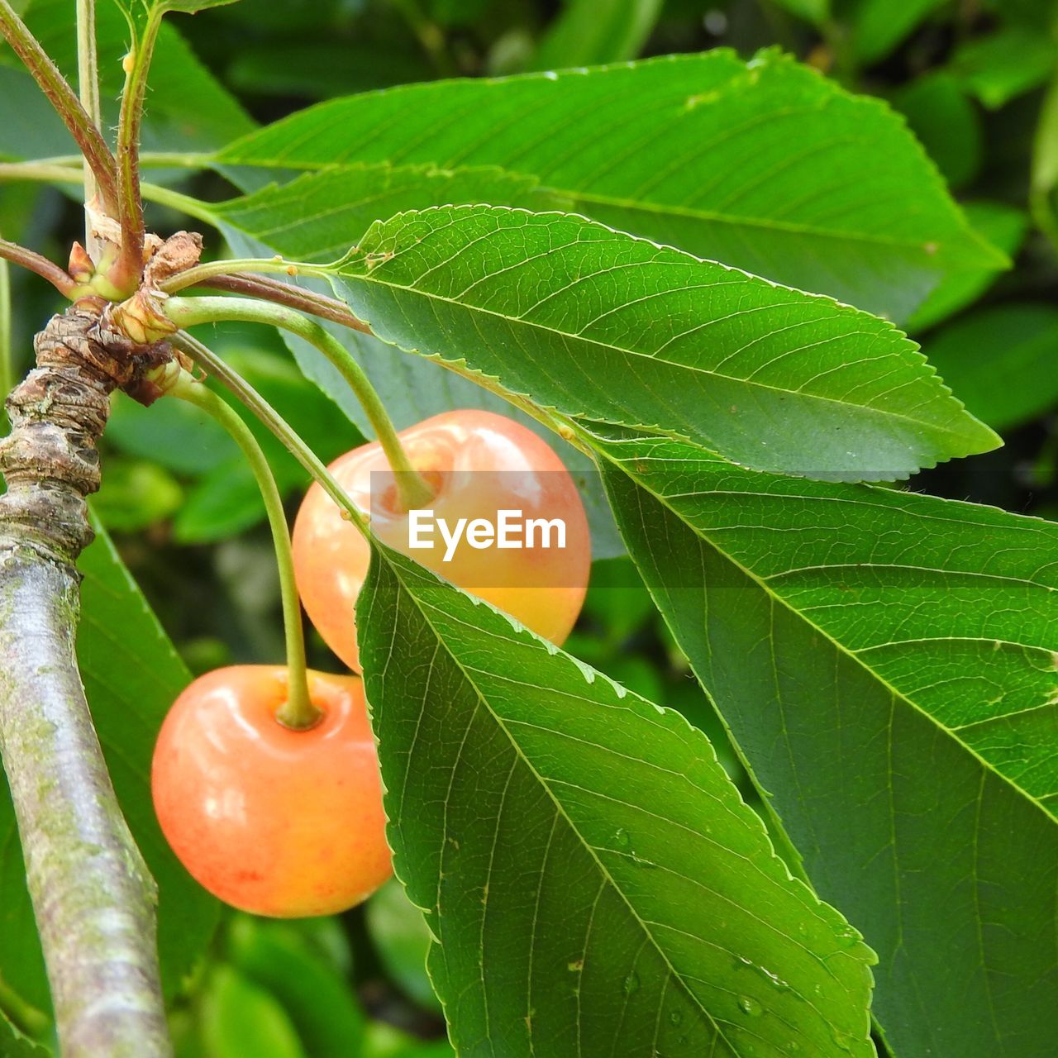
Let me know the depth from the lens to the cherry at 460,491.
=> About 140 mm.
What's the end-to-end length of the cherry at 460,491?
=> About 22 mm.
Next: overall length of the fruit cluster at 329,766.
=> About 42 mm.
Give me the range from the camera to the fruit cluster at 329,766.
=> About 141 mm.
